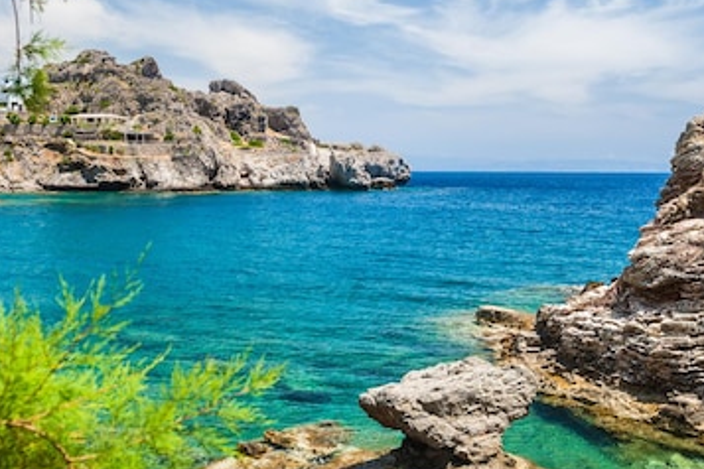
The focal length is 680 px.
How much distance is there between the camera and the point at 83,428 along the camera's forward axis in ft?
16.9

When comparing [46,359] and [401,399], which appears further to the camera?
[401,399]

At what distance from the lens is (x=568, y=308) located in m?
26.5

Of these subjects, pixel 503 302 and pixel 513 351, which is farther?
pixel 503 302

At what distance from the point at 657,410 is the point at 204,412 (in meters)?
18.1

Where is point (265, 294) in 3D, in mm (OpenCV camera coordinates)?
(-5218, 3673, 41920)

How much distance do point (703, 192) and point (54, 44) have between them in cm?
2487

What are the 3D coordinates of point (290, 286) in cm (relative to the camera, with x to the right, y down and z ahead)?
(-390, 340, 4459)

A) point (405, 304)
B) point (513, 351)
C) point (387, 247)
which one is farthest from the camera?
point (387, 247)

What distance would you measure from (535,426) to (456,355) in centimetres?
794

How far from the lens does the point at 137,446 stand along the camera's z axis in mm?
5169

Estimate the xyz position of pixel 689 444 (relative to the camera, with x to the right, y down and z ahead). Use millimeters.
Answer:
(9101, 5664, 17770)

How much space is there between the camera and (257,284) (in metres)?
45.3

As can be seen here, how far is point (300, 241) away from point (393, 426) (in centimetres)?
5179

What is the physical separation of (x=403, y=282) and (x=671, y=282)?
2493 cm

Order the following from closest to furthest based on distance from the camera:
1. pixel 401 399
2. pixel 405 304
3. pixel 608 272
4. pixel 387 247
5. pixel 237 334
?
1. pixel 401 399
2. pixel 237 334
3. pixel 405 304
4. pixel 608 272
5. pixel 387 247

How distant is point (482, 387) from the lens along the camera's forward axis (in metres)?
17.5

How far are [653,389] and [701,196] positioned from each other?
8.31 metres

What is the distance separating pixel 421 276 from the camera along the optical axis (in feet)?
157

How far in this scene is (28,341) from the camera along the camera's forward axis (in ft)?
16.7

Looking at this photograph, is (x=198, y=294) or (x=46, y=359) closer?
(x=46, y=359)

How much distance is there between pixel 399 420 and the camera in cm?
1713

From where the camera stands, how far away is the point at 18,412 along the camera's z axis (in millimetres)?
4783
